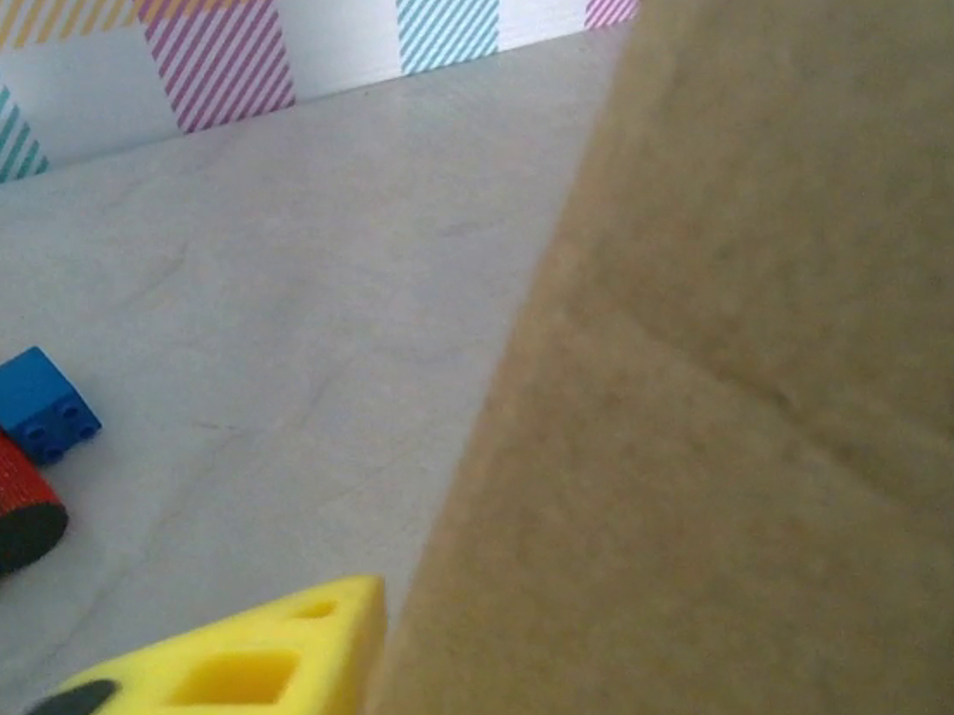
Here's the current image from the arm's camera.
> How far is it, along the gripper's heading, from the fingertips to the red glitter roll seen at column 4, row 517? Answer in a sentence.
Counting only the direction the gripper points, the red glitter roll seen at column 4, row 517 is ahead of the jaw tips by 5.5 in.
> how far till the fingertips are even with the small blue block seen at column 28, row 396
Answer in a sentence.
For the fingertips to be even with the small blue block seen at column 28, row 396, the arm must advance 7.8 in.
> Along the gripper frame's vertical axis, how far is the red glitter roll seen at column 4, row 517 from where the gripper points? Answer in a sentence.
For the arm to point straight at the red glitter roll seen at column 4, row 517, its up/down shift in the gripper's own frame is 3.9 in down.
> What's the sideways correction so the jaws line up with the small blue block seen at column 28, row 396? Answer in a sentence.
The left/right gap between the gripper fingers and the small blue block seen at column 28, row 396 measures 8.1 in to the left.
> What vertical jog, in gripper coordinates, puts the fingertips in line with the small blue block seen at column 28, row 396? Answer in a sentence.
The gripper's vertical error to the small blue block seen at column 28, row 396, expressed in its own frame, is 3.0 in down.
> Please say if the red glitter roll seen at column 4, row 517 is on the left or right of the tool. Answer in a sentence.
The side of the gripper that the red glitter roll seen at column 4, row 517 is on is the left.
